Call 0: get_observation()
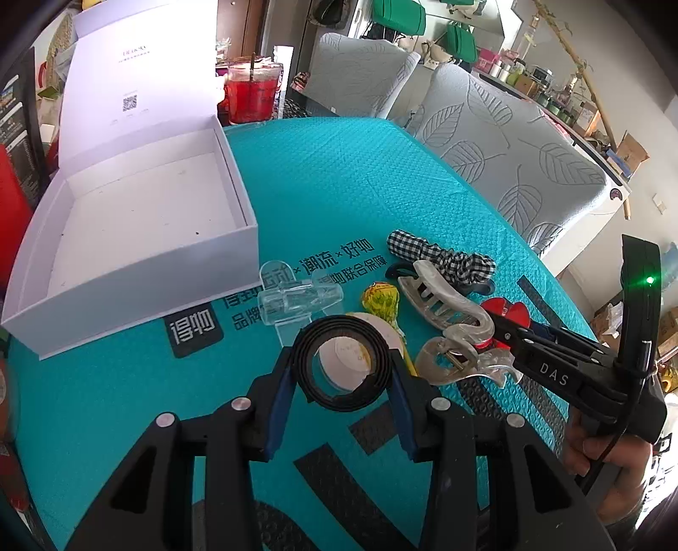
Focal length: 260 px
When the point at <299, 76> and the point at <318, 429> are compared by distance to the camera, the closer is the point at <318, 429>.
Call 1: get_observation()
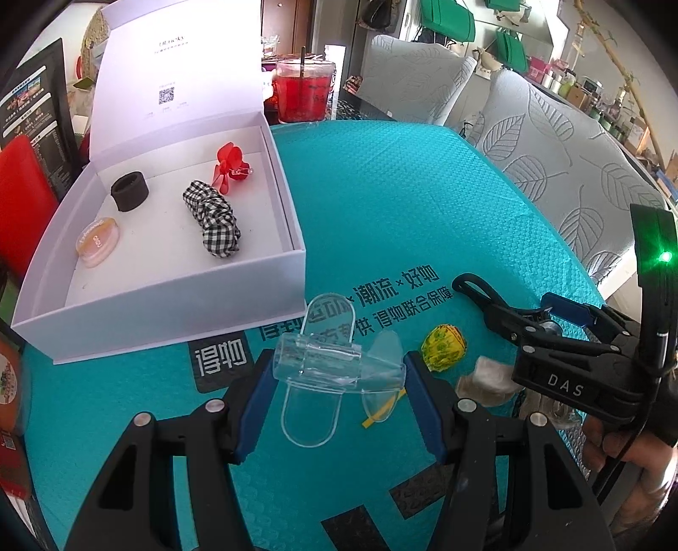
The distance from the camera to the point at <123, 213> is 193mm.
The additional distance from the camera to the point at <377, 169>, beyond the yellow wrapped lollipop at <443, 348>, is 130mm.
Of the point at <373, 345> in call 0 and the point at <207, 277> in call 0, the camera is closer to the point at <373, 345> in call 0.
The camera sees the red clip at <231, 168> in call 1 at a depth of 204mm.
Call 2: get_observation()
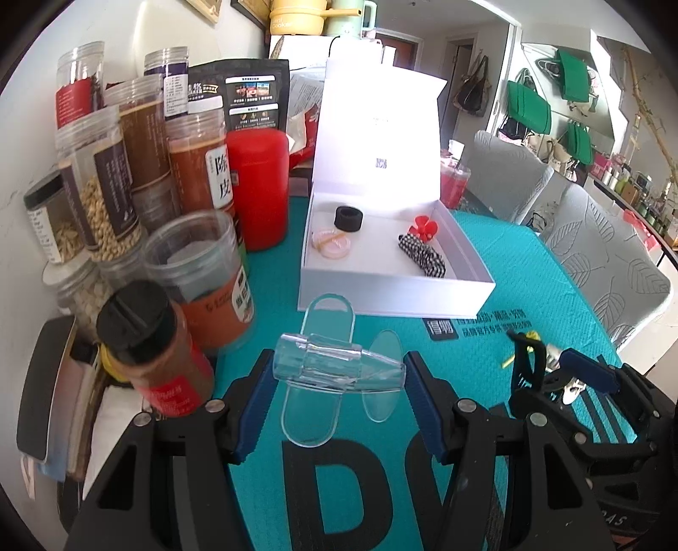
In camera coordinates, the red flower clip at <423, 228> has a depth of 380mm.
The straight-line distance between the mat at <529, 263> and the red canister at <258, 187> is 488mm.
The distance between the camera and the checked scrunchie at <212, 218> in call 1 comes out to 156mm.
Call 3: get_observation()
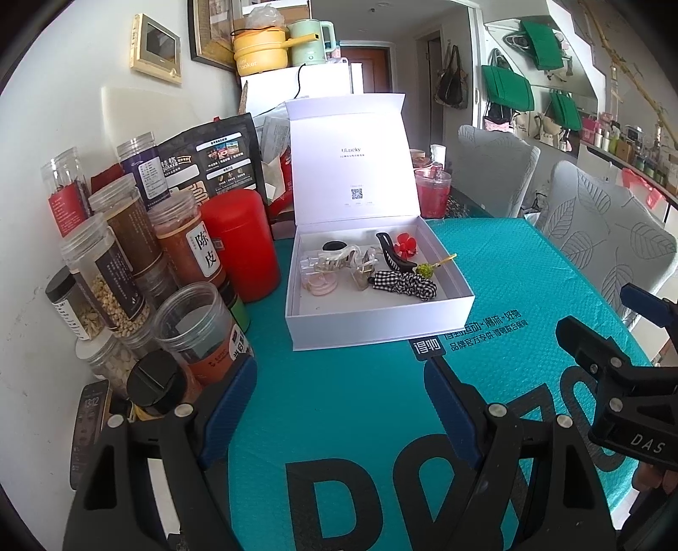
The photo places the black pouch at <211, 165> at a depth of 359mm.
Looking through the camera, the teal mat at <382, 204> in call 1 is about 230mm away.
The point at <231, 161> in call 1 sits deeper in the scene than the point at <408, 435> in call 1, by 78mm.
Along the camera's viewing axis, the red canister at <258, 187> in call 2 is 274mm out.
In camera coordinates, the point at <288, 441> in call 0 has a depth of 129mm.
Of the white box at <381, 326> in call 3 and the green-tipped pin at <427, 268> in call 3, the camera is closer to the white box.
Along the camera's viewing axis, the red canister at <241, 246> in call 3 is 319mm out.
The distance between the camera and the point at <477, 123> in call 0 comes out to 399mm.
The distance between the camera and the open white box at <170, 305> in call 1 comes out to 110mm.
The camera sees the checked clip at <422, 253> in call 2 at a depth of 337mm.
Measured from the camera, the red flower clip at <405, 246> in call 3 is 413mm away.
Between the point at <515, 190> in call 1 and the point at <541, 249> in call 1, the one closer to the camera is the point at <541, 249> in call 1.
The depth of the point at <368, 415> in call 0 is 147mm.
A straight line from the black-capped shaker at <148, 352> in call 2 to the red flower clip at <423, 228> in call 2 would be 380mm long.
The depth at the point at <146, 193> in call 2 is 175mm.
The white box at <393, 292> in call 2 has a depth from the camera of 260mm.
